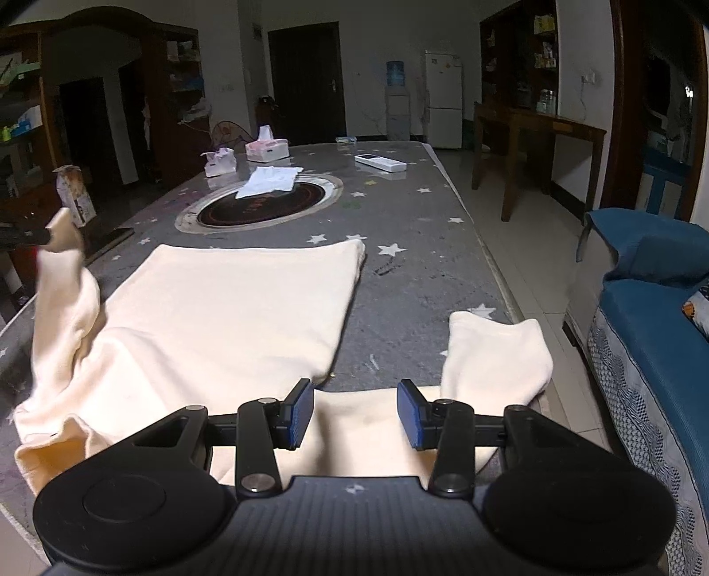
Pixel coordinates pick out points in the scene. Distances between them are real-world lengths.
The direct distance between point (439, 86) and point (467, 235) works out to 4362 millimetres.
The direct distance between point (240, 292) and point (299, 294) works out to 61 millimetres.
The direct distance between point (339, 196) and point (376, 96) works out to 4542 millimetres.
